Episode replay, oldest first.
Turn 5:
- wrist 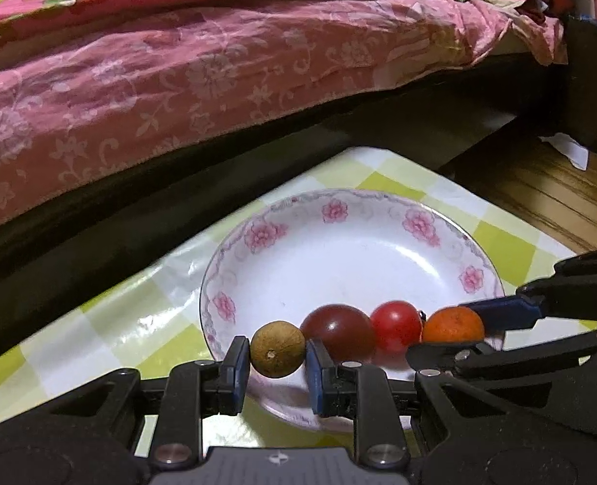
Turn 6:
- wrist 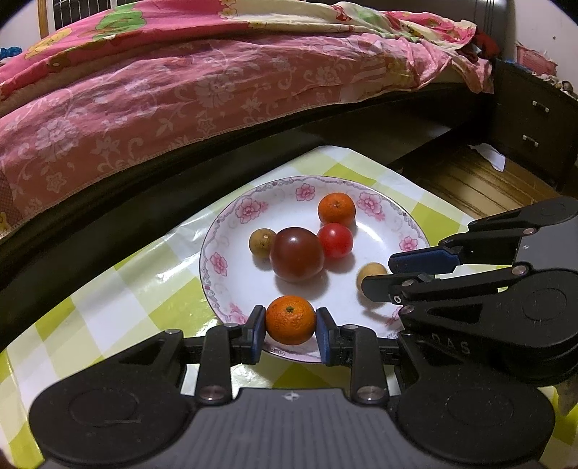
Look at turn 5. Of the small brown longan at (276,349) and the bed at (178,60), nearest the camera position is the small brown longan.
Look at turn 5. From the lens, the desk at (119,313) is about 221 millimetres away.
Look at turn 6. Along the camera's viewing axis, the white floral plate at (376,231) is 241 millimetres out.
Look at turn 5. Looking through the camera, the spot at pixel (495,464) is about 50 millimetres away.
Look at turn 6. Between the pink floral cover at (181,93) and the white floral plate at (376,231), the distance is 228 millimetres.
